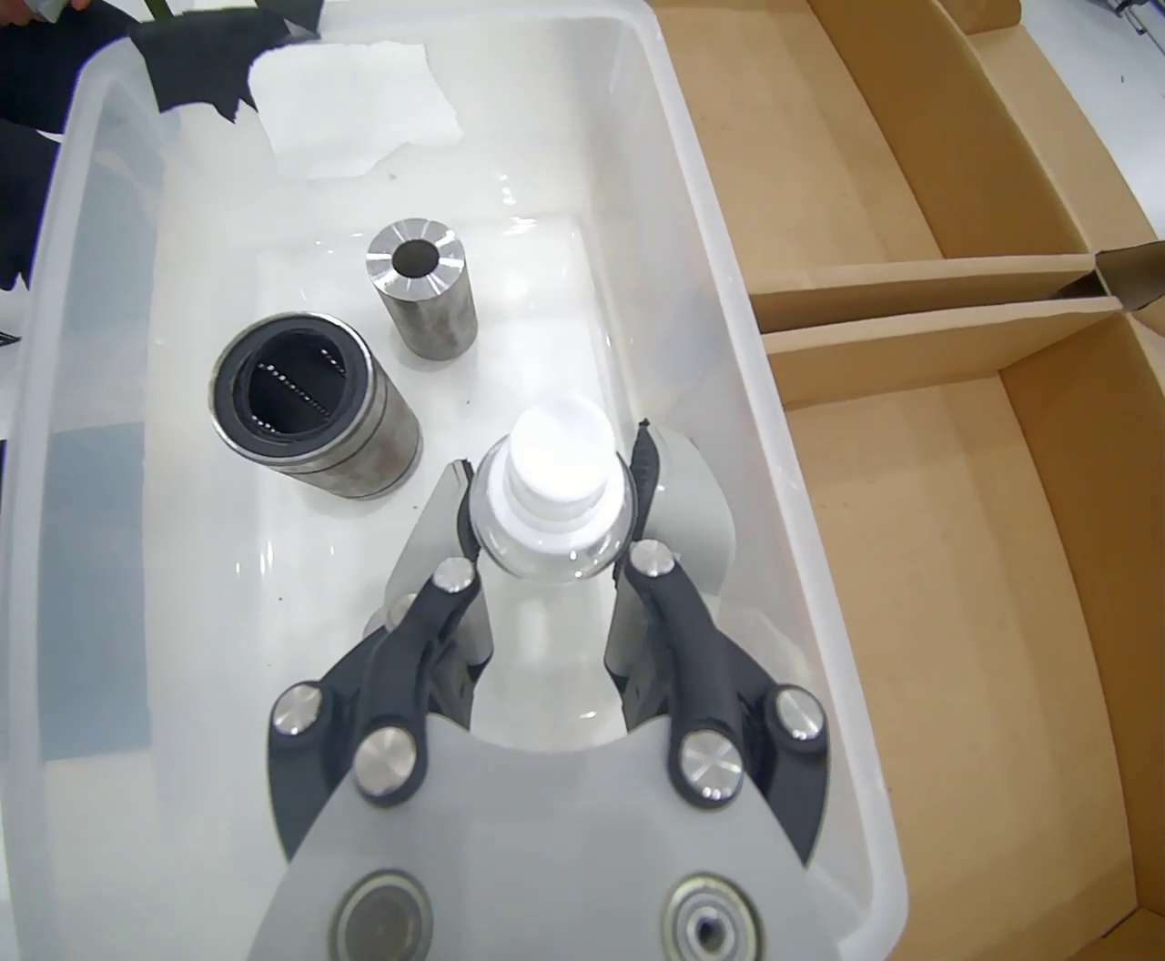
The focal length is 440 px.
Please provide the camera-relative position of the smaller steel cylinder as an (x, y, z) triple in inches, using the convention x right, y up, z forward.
(-2.1, 2.6, 6.5)
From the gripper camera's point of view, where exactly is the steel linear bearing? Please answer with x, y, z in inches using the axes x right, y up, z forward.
(-4.1, 0.9, 6.9)
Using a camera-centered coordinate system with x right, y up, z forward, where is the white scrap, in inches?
(-3.4, 5.5, 6.4)
